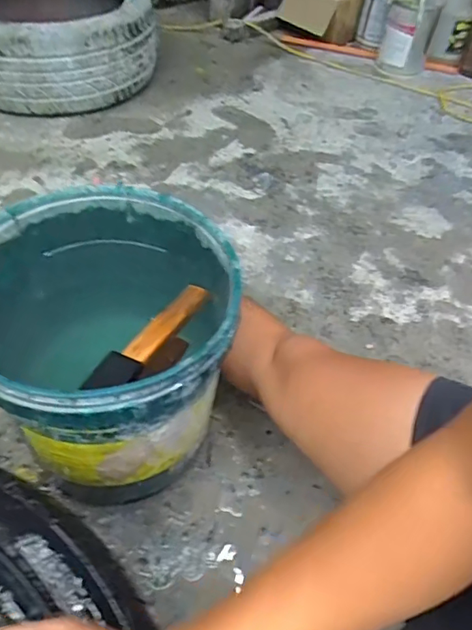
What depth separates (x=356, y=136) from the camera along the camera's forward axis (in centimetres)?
137.9

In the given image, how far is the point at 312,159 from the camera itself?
1281mm

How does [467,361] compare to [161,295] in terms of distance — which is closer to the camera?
[161,295]

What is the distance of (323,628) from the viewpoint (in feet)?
0.961

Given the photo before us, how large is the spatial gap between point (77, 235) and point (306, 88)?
117.4 centimetres

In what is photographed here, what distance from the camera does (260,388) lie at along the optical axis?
0.651 m

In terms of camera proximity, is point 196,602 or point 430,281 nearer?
point 196,602

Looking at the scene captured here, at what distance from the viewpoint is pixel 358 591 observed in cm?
29.3

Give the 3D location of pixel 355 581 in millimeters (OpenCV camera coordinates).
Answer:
(69, 154, 294)

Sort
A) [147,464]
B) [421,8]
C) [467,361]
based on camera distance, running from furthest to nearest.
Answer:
[421,8]
[467,361]
[147,464]

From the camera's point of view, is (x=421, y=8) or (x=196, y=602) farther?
(x=421, y=8)

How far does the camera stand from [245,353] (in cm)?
68.5

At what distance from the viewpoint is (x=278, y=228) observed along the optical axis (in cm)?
109.2

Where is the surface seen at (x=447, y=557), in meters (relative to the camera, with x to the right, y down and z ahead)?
(0.118, 0.135, 0.285)

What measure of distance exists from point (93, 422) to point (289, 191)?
2.860 ft

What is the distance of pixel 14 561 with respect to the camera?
39.9cm

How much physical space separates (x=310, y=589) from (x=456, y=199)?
1121mm

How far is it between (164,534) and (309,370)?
1.002 feet

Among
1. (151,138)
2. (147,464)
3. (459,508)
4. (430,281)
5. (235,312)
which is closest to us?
(459,508)

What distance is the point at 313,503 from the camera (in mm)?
693

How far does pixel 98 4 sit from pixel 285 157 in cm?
84.5

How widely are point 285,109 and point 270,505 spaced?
118.6 cm

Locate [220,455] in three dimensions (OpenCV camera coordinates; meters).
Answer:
(-0.024, 0.212, 0.749)
